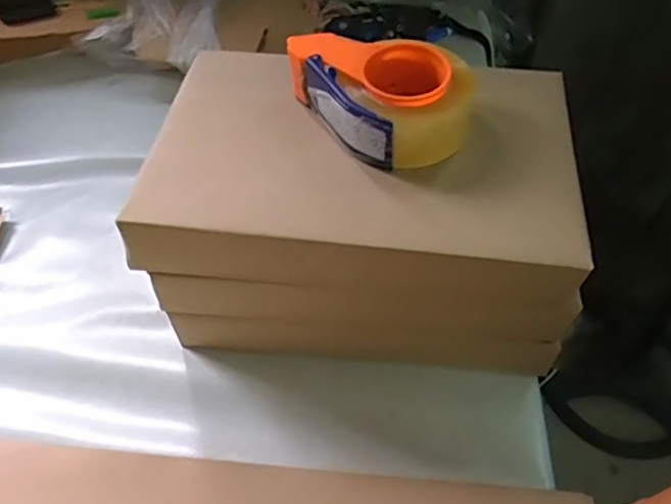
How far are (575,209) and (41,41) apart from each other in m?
0.82

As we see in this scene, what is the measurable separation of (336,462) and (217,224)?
25.1cm

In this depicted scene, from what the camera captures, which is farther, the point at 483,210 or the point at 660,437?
the point at 660,437

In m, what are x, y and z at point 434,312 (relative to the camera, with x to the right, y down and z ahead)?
(0.091, 0.055, 0.532)

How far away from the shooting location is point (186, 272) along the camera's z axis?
524 millimetres

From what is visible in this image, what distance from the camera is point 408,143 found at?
0.51 meters

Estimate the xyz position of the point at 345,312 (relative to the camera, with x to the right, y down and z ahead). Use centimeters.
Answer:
(1.0, 5.6, 54.4)

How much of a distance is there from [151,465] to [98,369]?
122 mm

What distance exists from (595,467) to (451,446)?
98.6 centimetres

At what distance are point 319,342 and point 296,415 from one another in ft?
0.24

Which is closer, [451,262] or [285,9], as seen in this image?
[451,262]

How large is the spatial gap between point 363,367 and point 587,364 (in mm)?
1199

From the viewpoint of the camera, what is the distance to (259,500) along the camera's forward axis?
534 mm

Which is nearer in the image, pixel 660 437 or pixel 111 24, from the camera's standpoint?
pixel 111 24

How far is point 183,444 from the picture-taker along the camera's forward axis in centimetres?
56.4

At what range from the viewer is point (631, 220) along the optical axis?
1446 millimetres

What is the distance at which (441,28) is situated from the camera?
1.05 m

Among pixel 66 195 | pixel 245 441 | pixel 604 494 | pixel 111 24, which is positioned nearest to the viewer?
pixel 245 441

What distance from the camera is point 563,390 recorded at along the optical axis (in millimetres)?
1467

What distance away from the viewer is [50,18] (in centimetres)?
93.7

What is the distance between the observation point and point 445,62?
1.701ft

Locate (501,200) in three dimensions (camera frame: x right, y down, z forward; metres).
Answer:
(0.145, -0.044, 0.505)

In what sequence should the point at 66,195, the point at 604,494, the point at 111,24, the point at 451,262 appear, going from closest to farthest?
the point at 451,262 < the point at 66,195 < the point at 111,24 < the point at 604,494
